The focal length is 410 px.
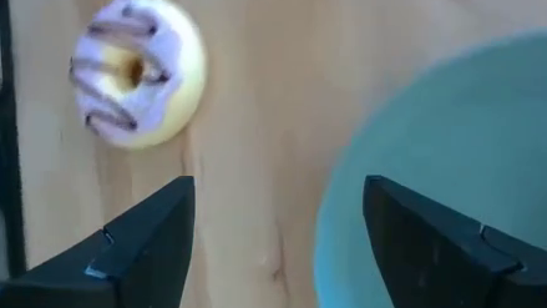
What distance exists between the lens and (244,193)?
0.211 metres

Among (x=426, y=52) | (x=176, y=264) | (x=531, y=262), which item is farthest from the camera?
(x=426, y=52)

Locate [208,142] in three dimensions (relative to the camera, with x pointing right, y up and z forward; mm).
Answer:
(-35, 6, 218)

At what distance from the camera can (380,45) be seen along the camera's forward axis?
0.188 meters

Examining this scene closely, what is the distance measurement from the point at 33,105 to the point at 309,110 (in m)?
0.190

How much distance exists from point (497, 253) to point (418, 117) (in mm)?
113

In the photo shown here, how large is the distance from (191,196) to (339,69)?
120mm

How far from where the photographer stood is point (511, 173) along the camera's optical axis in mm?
170

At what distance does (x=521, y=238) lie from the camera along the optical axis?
0.169m

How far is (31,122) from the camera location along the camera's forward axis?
26.2 centimetres

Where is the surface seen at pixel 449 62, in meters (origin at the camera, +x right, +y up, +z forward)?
(0.071, 0.037, 0.166)

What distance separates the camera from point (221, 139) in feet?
0.709

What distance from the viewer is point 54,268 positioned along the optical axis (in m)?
0.059

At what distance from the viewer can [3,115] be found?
27.1 cm

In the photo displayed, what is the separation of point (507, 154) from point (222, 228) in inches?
5.36

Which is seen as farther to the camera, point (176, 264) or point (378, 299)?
point (378, 299)

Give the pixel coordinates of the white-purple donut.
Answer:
[138, 69]
